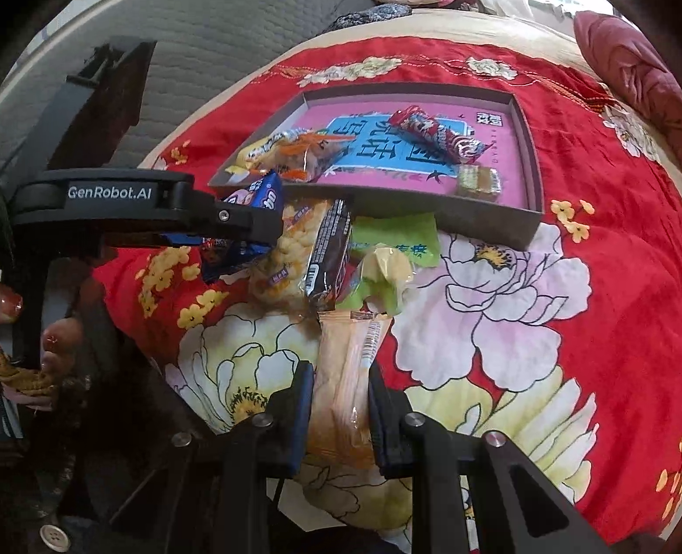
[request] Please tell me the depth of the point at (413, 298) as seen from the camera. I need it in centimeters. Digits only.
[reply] 16.3
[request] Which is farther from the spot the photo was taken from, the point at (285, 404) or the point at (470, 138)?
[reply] point at (470, 138)
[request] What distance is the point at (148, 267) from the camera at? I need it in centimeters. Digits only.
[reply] 24.9
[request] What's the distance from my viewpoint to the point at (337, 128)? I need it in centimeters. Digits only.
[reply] 29.4
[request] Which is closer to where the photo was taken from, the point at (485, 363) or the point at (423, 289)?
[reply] point at (485, 363)
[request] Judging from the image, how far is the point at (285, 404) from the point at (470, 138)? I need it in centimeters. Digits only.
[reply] 23.7
